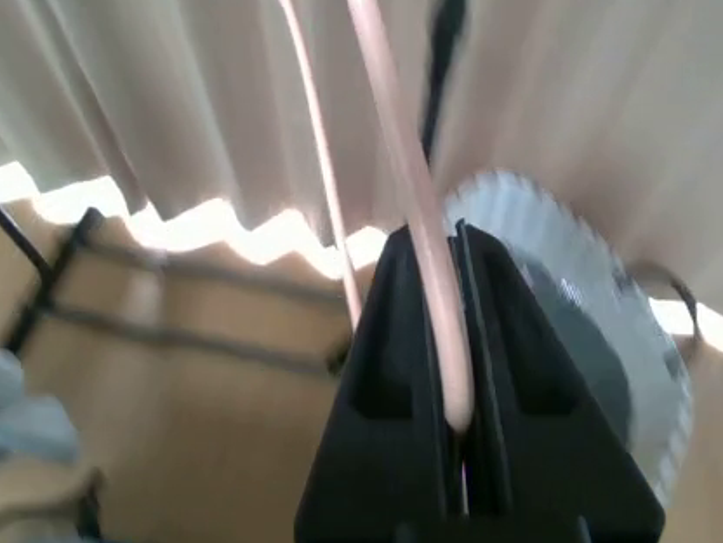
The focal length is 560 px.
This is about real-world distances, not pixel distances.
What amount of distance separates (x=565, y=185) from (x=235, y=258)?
67.8 centimetres

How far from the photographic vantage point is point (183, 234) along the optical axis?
4.054ft

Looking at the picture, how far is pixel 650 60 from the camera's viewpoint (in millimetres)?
781

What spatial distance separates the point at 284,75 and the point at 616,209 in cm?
63.5

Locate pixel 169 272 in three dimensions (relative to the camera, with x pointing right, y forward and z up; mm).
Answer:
(-394, 1200, -1)

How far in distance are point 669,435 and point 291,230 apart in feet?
2.699

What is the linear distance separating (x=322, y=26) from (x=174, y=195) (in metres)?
0.548

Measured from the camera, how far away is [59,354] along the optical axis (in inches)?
44.32

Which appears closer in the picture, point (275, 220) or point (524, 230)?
point (524, 230)

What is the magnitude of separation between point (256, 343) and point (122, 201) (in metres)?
0.415

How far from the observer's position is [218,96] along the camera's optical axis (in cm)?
92.7

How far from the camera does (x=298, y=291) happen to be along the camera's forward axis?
1183 mm

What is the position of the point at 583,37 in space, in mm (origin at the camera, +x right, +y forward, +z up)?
(308, 764, 325)

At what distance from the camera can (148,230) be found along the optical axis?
123.7 centimetres

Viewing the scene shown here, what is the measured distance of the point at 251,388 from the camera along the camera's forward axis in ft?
3.600

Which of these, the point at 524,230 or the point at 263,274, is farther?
the point at 263,274

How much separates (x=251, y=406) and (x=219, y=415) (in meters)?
0.058

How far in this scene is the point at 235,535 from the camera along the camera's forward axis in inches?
38.80

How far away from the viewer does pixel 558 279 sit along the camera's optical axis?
88.6cm

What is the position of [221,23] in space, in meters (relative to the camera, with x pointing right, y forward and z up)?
(-0.192, 0.792, 0.343)
